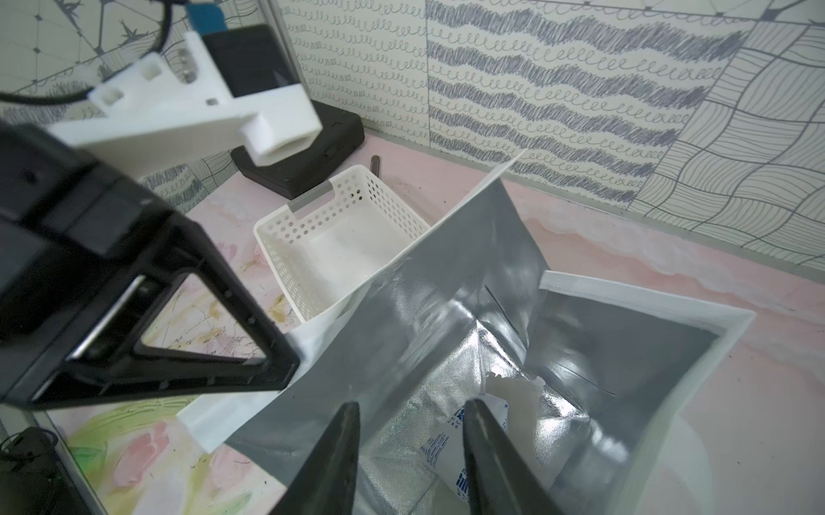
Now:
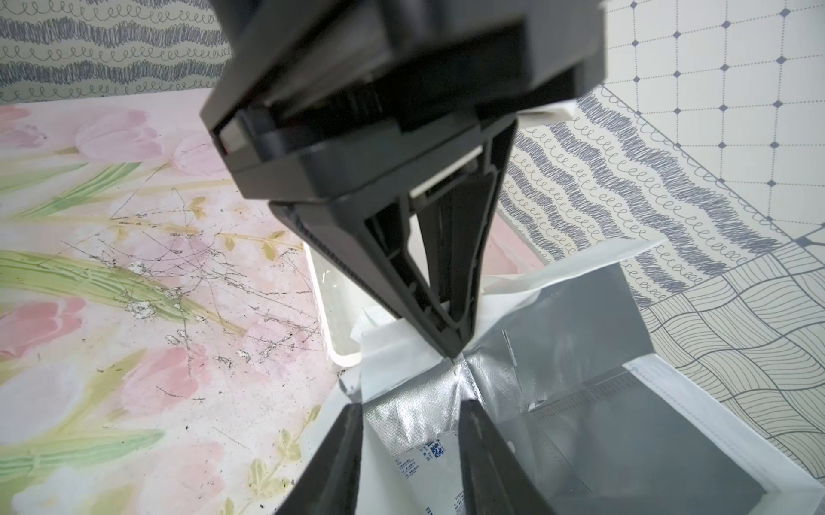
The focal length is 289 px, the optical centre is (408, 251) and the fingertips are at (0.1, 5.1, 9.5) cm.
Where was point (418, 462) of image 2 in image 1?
[448, 433]
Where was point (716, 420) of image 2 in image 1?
[638, 297]
